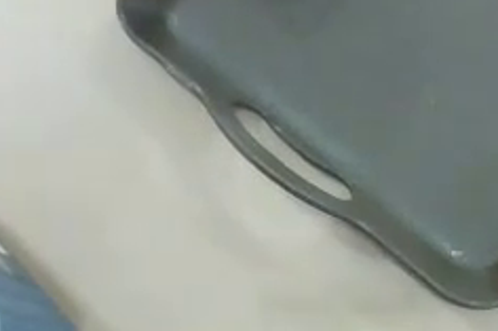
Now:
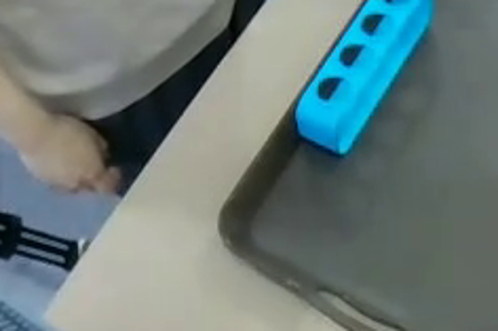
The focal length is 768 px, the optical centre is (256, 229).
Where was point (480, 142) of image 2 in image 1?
out of view
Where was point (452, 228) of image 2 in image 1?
[444, 52]
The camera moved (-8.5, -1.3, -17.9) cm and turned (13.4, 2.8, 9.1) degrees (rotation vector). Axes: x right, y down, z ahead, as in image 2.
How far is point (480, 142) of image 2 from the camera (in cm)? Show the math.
Match in image 1: out of view, so can't triangulate
Depth ≈ 64.8 cm
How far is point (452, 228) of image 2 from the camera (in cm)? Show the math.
Match in image 1: (444, 52)
Lens distortion: too large to triangulate
Depth ≈ 62.4 cm
